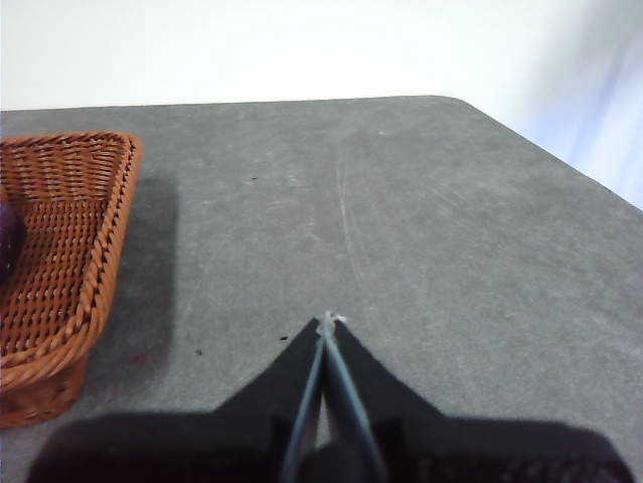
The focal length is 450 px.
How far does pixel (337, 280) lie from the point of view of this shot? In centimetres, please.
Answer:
35.5 centimetres
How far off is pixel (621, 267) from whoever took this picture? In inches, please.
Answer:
15.0 inches
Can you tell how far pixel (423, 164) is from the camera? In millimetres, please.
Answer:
550 millimetres
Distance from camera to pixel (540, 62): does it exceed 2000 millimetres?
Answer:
no
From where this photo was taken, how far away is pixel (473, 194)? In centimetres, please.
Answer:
48.5 centimetres
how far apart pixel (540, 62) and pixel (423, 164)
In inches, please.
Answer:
15.6 inches
